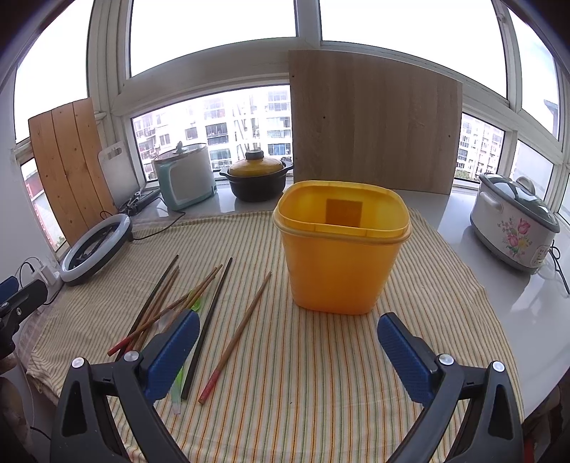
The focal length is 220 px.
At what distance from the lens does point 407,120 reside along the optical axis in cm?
48.4

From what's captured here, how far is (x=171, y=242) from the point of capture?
0.429 metres

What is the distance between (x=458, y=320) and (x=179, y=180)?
26.03 inches

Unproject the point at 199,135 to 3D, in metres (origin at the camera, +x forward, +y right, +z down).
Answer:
(0.642, -0.302, -0.388)

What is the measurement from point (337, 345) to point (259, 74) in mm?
652

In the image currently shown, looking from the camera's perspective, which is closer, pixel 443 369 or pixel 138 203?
pixel 443 369

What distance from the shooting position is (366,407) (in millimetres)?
177

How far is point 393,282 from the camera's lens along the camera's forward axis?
31.5 centimetres

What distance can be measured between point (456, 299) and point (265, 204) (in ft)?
1.551

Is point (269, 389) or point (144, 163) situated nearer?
point (269, 389)

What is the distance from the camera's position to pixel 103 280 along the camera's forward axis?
1.105ft

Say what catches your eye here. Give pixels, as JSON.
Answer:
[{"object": "floral rice cooker", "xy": [513, 221]}]

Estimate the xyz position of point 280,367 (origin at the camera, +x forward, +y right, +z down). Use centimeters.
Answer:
(22.5, -0.8, 13.7)

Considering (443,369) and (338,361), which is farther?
(338,361)

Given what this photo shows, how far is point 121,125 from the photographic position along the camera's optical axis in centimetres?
53.8

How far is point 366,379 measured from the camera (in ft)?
0.667

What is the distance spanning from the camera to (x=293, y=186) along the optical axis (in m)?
0.268

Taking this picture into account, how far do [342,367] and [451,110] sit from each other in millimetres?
753
